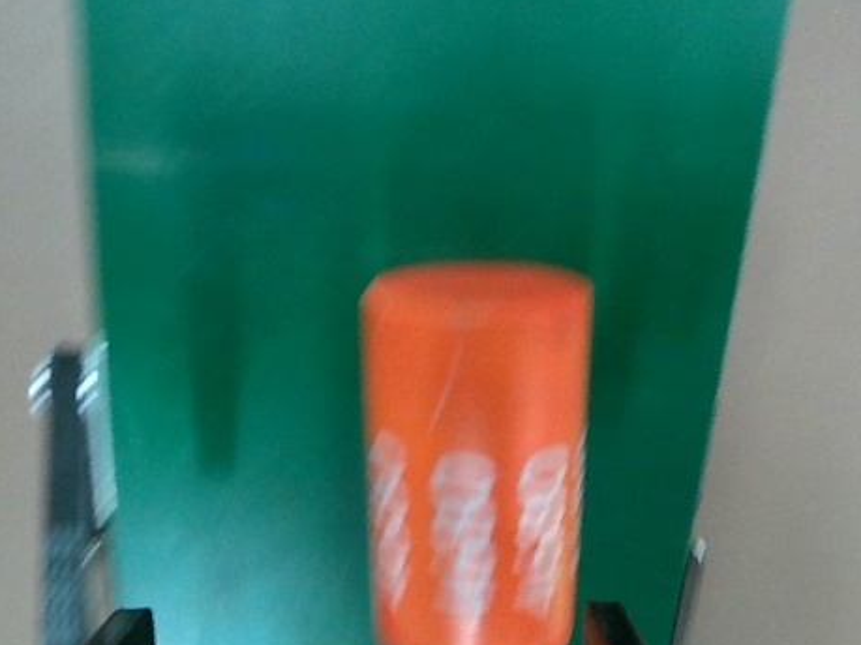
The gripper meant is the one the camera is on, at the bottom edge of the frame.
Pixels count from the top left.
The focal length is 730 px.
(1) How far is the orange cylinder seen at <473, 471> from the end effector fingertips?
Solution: 1.9 inches.
